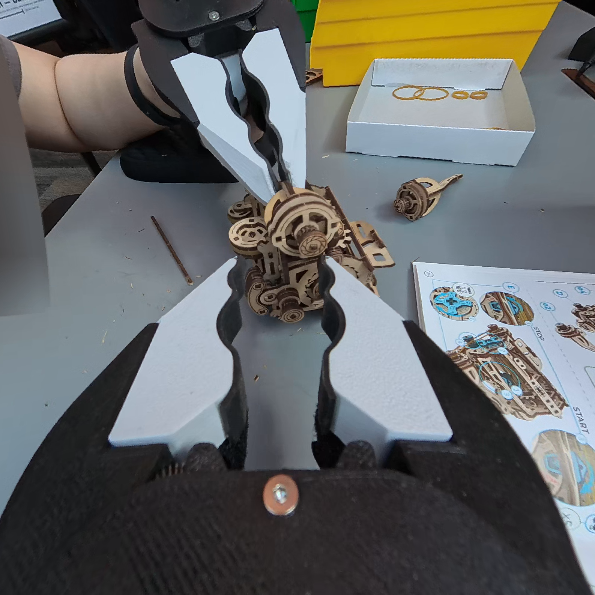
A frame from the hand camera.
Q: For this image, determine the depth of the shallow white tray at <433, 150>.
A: Around 12.0 inches.
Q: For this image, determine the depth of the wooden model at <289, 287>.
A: Around 6.5 inches.
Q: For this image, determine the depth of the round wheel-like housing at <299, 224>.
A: Around 5.0 inches.
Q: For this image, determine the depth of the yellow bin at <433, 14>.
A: Around 14.1 inches.
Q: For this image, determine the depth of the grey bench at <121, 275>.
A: Around 9.7 inches.
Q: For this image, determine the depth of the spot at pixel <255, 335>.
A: Around 8.2 inches.
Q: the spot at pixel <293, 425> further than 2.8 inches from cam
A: yes
